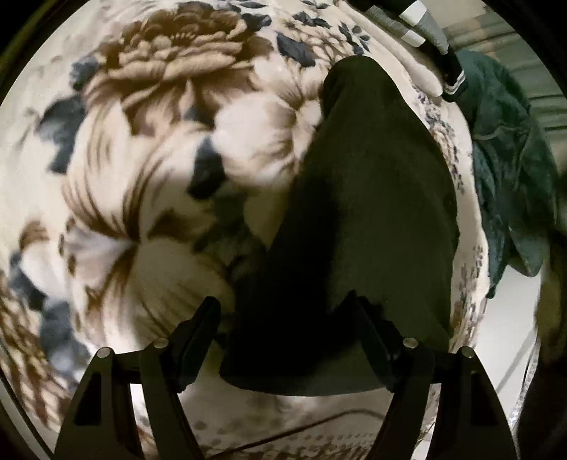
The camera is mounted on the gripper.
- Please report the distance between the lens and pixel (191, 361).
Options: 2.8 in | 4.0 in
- 2.8 in
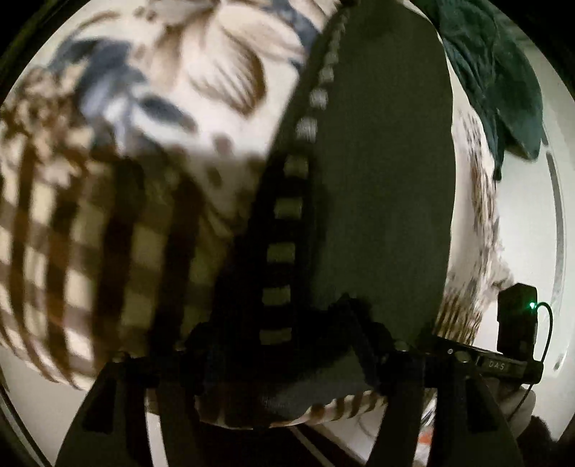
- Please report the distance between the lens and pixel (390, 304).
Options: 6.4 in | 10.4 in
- 6.4 in
